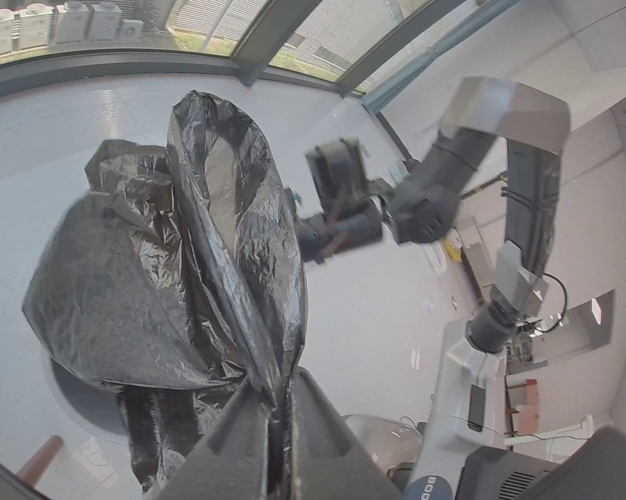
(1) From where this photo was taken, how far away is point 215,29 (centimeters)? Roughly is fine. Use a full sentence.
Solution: From the lens, point 215,29 is about 65 cm away.
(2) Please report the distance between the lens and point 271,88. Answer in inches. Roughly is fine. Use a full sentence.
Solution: From the lens, point 271,88 is about 43 in away.
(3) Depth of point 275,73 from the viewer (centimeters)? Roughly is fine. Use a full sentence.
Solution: Point 275,73 is at a depth of 112 cm.
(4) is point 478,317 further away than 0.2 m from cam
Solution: Yes
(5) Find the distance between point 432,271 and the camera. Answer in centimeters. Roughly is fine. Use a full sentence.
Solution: Point 432,271 lies at roughly 202 cm from the camera.
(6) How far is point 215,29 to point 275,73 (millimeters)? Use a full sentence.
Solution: Point 215,29 and point 275,73 sit about 510 mm from each other.
